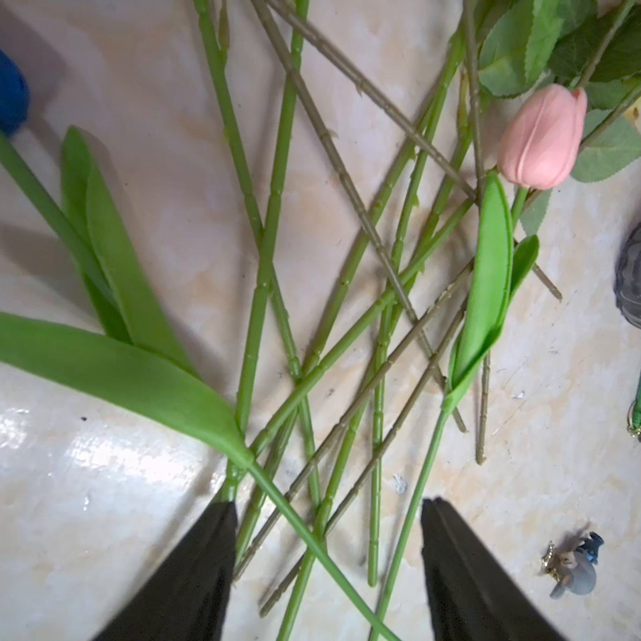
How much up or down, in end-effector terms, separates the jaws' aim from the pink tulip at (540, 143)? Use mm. Up 80 millimeters.
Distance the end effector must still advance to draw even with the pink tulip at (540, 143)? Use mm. Around 115 millimeters.
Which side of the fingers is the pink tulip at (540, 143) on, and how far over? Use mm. Right 96 millimeters.
